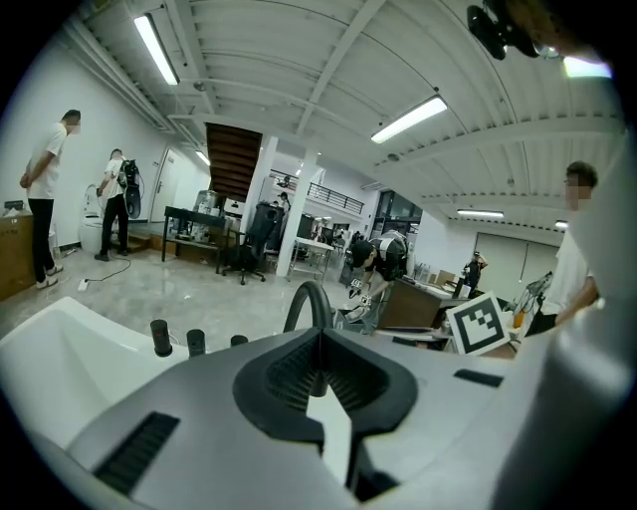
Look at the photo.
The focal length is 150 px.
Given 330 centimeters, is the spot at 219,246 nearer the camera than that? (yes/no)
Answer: yes
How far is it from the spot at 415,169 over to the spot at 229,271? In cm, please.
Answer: Just about 426.3 centimeters.
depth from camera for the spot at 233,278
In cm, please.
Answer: Looks like 216.1 centimeters.
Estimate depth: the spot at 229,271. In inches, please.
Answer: Estimated at 93.5 inches.
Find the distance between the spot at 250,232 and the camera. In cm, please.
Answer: About 308.5 centimeters.
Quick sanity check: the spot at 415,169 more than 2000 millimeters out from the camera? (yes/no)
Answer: yes
